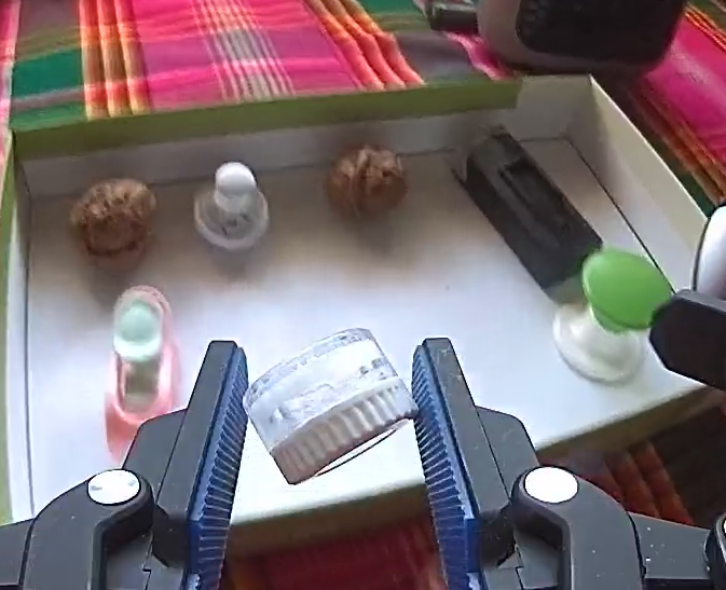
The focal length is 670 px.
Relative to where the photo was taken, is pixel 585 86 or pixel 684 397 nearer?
pixel 684 397

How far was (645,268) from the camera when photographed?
0.677 ft

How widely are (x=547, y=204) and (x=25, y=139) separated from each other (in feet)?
0.619

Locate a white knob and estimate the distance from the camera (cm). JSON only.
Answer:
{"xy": [233, 202], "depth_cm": 21.4}

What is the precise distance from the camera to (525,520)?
0.080 metres

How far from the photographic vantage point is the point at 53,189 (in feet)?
0.736

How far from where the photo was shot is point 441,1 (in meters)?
0.369

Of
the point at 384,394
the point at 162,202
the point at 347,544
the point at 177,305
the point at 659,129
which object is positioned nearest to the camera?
the point at 384,394

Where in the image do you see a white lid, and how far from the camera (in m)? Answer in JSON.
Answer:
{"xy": [333, 407], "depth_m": 0.106}

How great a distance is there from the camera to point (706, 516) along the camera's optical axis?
0.624ft

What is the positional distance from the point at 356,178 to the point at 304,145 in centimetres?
3.3

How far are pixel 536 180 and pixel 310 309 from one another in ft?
0.321

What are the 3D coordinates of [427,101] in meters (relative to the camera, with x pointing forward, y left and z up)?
(0.250, -0.026, 0.074)

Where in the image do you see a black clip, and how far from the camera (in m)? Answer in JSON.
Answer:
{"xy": [528, 213], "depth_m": 0.236}

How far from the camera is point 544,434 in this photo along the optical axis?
20.2 cm

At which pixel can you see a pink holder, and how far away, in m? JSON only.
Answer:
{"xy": [141, 369], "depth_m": 0.171}

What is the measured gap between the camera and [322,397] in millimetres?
108

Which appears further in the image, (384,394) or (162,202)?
(162,202)

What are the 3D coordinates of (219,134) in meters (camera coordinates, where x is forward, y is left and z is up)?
(0.231, 0.052, 0.057)

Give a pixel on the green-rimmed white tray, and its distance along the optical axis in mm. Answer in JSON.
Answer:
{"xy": [414, 320], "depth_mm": 222}

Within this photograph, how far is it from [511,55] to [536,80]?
6.6cm

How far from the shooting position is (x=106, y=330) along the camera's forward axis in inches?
7.90
